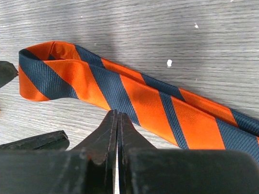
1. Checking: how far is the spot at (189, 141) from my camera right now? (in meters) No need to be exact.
0.15
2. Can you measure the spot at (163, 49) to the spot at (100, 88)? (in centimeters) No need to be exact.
6
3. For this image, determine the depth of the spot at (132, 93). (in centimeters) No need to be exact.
15
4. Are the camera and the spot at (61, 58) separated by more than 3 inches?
Yes.
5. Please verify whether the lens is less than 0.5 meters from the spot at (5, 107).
Yes.
